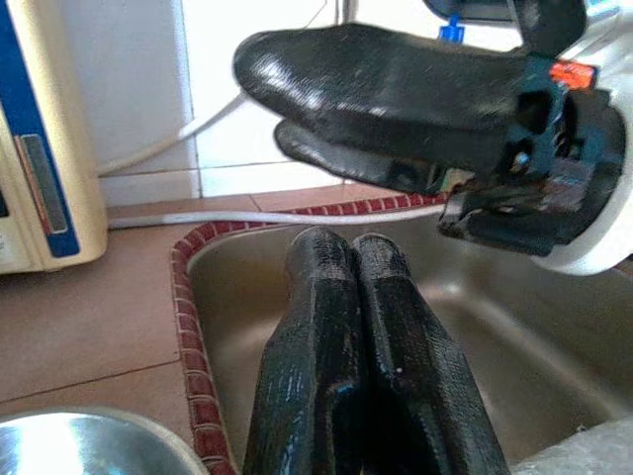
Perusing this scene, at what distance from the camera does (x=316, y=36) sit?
0.308 feet

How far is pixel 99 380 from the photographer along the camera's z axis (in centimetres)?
23.1

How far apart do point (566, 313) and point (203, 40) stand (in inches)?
19.77

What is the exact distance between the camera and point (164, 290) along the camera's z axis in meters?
0.312

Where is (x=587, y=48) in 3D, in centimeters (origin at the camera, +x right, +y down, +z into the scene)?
(7.6, -5.4, 11.2)

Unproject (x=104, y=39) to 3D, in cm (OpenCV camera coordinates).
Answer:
(-21.0, -19.1, 37.7)

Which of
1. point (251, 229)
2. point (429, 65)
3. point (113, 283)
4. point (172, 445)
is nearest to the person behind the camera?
point (429, 65)

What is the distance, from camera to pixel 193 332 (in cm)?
27.2

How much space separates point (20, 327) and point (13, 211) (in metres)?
0.077

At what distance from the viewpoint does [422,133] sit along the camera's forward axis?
91mm

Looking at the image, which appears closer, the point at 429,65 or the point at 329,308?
the point at 329,308

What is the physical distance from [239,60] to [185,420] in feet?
0.626

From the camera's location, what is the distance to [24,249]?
27.2cm

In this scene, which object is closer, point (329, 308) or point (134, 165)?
point (329, 308)

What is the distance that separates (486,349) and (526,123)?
1.468 feet

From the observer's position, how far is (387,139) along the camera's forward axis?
94mm

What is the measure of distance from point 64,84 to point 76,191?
3.00 inches

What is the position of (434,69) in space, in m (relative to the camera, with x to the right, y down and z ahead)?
(0.025, -0.037, 0.088)

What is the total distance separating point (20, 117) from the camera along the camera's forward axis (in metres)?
0.242

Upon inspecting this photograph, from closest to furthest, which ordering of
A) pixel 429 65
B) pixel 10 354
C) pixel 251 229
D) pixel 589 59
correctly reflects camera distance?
pixel 429 65 → pixel 589 59 → pixel 10 354 → pixel 251 229

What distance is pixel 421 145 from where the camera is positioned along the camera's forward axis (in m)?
0.093

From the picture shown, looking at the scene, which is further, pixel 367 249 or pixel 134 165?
pixel 134 165

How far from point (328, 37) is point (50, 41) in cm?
24.6
